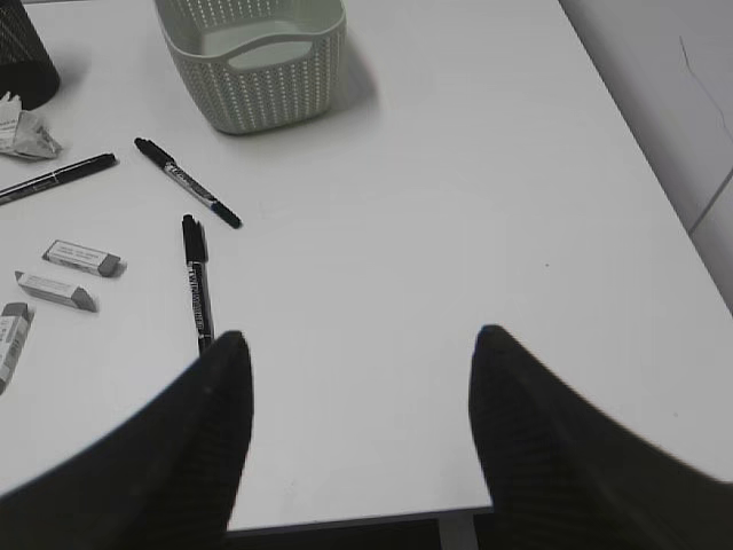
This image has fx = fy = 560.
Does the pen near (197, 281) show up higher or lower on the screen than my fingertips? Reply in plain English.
In the photo, the pen near (197, 281) appears higher than the fingertips.
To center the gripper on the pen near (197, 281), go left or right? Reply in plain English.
Relative to my fingers, the pen near (197, 281) is on my left.
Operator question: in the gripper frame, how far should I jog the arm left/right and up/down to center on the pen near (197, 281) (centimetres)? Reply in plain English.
The alignment correction needed for the pen near (197, 281) in the tool frame is 11.6 cm to the left and 11.5 cm down.
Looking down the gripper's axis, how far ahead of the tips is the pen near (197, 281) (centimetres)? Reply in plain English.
The approach depth from the fingertips to the pen near (197, 281) is about 26.9 cm.
